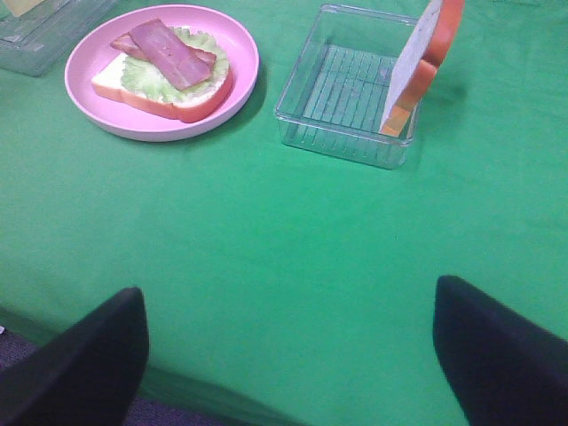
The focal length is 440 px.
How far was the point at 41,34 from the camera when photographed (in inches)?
20.43

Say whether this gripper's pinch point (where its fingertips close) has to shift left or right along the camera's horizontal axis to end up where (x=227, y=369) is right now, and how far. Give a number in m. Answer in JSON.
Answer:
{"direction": "left", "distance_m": 0.041}

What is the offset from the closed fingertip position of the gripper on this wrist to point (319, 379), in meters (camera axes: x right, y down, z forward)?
(0.025, 0.099, 0.200)

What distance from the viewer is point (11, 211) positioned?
39.8cm

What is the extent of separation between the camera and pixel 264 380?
0.32 metres

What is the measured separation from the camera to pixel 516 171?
0.43 metres

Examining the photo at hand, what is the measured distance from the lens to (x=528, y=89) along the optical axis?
505 mm

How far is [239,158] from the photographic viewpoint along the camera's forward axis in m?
0.44

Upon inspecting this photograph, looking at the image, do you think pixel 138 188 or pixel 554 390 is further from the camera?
pixel 138 188

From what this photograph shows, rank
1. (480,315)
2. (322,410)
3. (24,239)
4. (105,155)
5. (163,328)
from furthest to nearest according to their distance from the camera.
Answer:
1. (105,155)
2. (24,239)
3. (163,328)
4. (322,410)
5. (480,315)

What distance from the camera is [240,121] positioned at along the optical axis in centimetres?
46.9

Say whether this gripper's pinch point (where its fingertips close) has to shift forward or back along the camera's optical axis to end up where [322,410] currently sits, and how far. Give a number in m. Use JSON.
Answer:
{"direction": "forward", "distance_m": 0.188}

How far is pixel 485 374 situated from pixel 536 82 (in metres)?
0.51

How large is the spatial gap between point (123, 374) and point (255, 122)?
15.10 inches

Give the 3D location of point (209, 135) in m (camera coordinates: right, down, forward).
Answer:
(-0.076, -0.064, 0.456)

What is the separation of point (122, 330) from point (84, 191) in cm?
34.6

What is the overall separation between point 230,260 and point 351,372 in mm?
129

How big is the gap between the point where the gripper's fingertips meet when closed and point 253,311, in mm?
237

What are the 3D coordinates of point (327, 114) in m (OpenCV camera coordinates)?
(0.047, -0.090, 0.477)

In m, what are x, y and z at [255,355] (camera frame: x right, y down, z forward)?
(-0.021, 0.117, 0.329)

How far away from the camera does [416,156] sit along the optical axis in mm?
444

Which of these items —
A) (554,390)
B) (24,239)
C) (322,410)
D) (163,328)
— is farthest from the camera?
(24,239)

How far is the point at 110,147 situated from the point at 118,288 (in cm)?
15.5

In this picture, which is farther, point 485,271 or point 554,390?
point 485,271

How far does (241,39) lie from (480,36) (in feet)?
0.98

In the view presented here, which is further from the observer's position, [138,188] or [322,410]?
[138,188]

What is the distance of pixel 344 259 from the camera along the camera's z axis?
375mm
